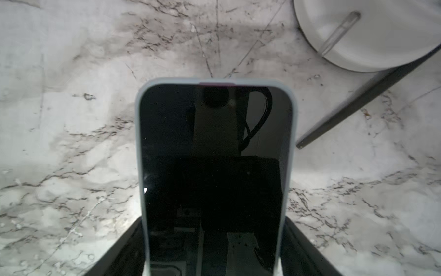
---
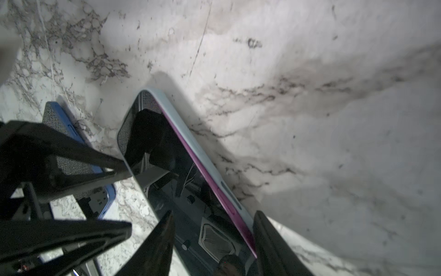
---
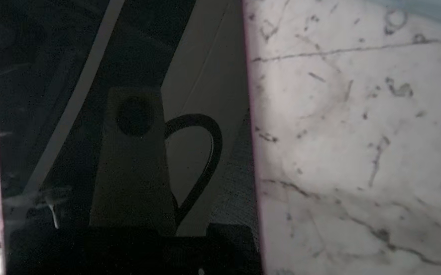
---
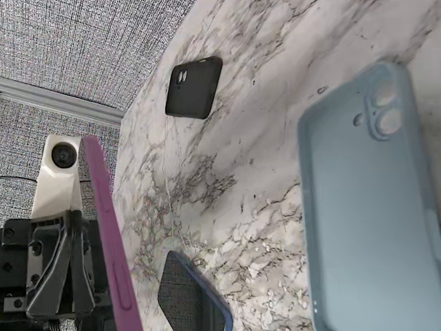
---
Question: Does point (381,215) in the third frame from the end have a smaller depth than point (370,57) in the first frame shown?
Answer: Yes

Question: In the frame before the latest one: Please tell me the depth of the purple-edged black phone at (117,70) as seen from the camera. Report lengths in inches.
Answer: About 3.5 inches

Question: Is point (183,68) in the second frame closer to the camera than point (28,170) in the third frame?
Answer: No

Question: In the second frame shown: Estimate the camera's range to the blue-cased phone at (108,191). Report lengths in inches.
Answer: About 6.6 inches

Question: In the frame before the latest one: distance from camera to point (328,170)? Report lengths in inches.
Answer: About 4.2 inches

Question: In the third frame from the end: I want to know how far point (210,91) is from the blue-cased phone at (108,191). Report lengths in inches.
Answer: About 6.1 inches

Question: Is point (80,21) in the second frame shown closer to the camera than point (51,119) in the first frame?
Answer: No

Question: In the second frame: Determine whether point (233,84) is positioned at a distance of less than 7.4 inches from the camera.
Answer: Yes

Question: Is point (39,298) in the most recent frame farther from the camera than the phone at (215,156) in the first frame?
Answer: Yes

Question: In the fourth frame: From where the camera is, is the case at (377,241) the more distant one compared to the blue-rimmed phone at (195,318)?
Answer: No

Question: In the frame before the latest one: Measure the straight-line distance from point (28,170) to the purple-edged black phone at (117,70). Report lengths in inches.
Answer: About 1.4 inches

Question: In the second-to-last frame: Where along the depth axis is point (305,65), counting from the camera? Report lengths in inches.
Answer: About 4.1 inches

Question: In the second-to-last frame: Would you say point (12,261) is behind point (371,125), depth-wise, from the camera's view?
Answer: No

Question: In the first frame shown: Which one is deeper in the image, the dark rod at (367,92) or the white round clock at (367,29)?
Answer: The dark rod

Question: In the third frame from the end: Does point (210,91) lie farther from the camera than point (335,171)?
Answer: Yes

